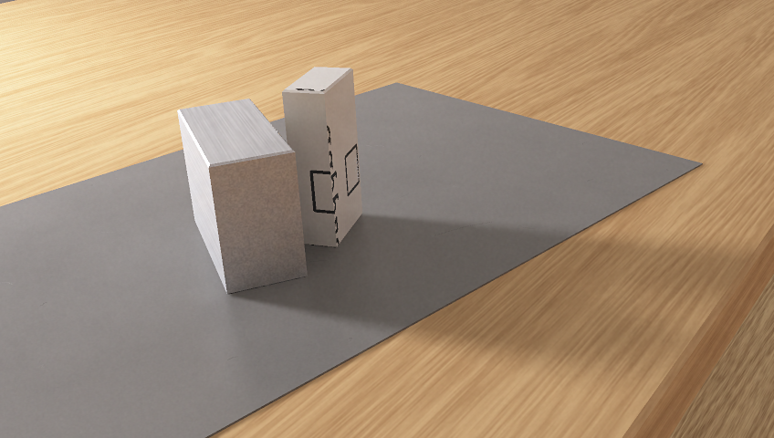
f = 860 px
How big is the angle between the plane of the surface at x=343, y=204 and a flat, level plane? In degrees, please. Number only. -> 90
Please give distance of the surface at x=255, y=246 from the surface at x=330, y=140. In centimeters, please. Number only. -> 5.3
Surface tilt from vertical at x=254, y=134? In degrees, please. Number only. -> 90
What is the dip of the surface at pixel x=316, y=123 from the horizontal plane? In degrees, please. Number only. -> 90
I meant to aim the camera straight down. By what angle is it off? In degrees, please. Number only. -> 64
